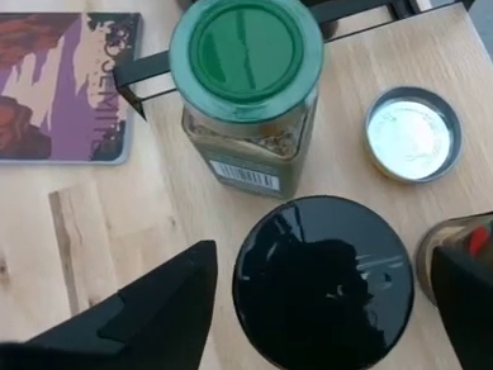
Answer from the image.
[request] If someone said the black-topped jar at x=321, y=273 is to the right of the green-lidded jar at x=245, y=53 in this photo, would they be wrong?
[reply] no
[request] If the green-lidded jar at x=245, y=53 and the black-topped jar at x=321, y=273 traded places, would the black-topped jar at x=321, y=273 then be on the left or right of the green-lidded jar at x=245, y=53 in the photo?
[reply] left
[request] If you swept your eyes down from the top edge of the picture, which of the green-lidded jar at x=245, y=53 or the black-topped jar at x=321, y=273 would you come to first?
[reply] the green-lidded jar
